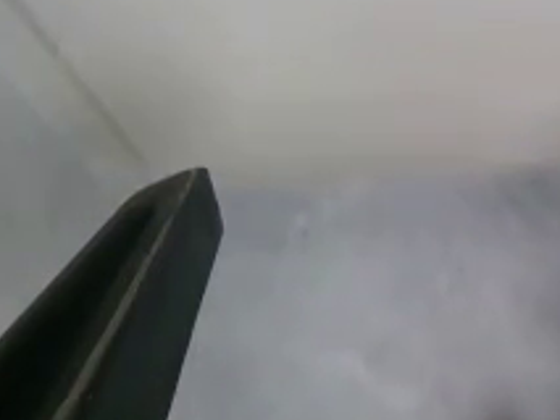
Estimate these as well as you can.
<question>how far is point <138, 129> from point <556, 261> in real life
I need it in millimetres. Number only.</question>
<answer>411</answer>
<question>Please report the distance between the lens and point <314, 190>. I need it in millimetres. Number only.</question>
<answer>854</answer>
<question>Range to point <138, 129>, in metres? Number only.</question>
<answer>0.642</answer>
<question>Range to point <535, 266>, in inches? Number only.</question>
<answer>31.7</answer>
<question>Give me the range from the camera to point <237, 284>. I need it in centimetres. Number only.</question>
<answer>83.2</answer>
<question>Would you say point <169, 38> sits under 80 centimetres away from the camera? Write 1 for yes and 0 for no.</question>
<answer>1</answer>
